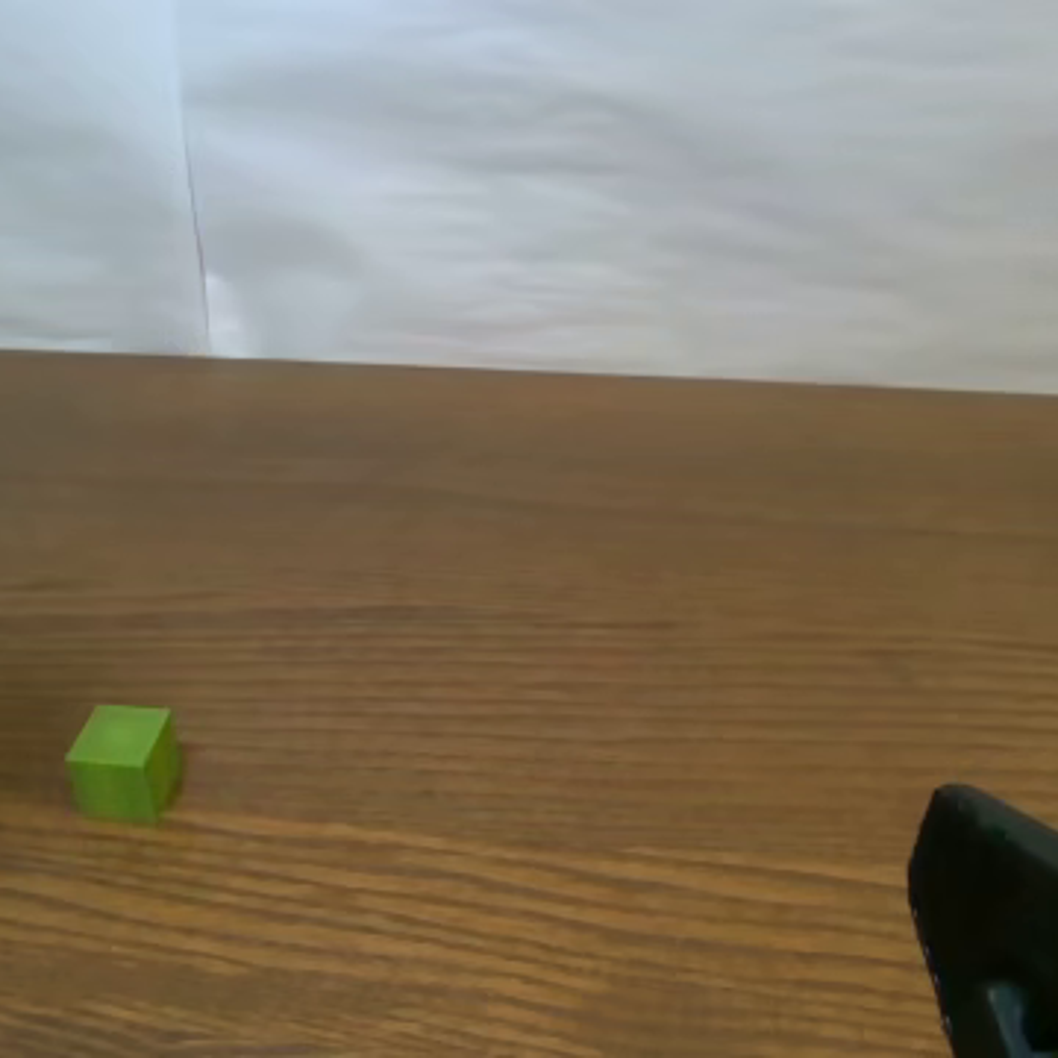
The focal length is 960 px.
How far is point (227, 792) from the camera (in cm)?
32.9
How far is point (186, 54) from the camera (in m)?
0.551
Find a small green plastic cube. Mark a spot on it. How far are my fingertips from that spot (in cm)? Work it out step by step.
Where the fingertips would meet: at (445, 824), depth ≈ 9.8 cm
Small green plastic cube: at (124, 753), depth ≈ 30.8 cm
Ahead = object depth - fingertip depth = 30.8 - 9.8 = 21.0 cm
Right of the fingertips ≈ -10.2 cm
Down from the fingertips ≈ 4.0 cm
Straight-line distance = √(ahead² + right² + down²) = √(21.0² + (-10.2)² + 4.0²) = 23.7 cm
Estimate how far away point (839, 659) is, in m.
0.388
